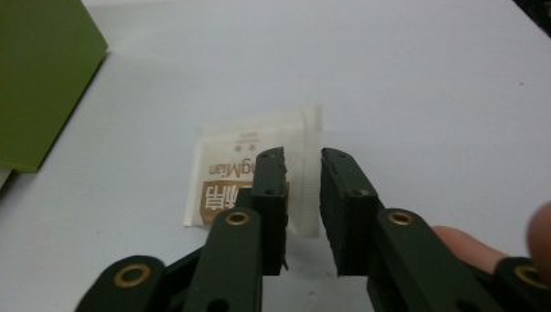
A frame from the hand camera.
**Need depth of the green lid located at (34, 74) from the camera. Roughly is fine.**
approximately 16 centimetres

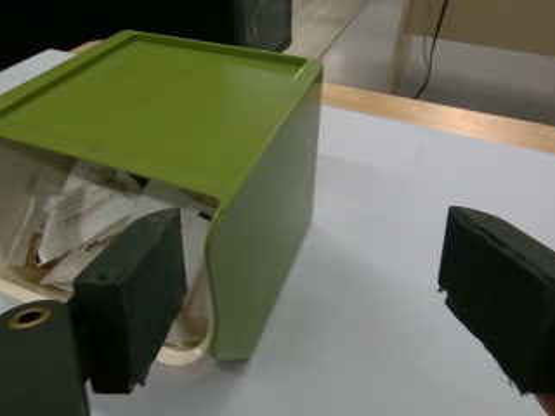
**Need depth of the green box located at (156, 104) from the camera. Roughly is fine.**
approximately 18 centimetres

